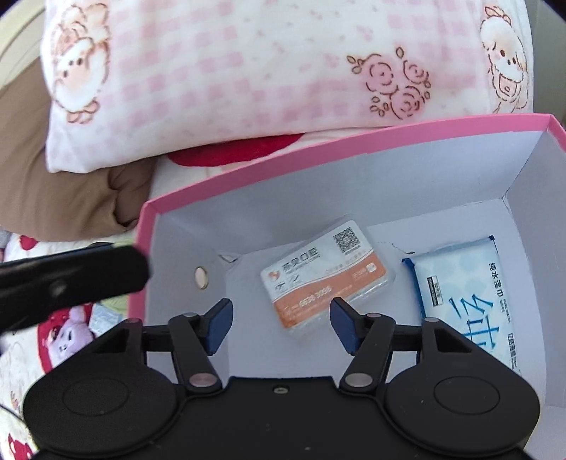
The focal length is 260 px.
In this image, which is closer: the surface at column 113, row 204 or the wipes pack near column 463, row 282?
wipes pack near column 463, row 282

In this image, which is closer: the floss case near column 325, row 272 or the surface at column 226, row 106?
floss case near column 325, row 272

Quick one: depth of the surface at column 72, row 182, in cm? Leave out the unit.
26.3

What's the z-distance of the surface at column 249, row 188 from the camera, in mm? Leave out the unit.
149

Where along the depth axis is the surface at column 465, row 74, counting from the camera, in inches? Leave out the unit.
6.7

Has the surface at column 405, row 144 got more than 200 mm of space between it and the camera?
no

